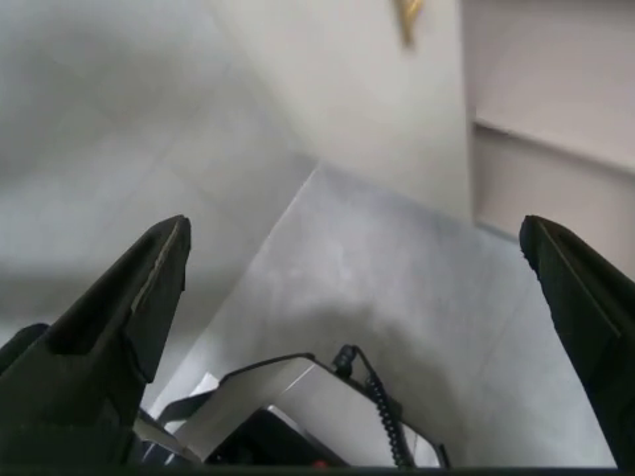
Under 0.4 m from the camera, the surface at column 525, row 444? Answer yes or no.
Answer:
No.
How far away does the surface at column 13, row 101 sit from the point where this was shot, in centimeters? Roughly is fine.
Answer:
Close to 51 cm.
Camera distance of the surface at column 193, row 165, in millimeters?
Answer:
Around 742 mm.
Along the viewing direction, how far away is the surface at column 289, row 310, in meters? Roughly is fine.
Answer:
That's 1.01 m.
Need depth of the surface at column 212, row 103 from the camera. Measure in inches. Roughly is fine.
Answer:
28 in or so.
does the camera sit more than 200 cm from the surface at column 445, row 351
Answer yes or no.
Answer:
No.
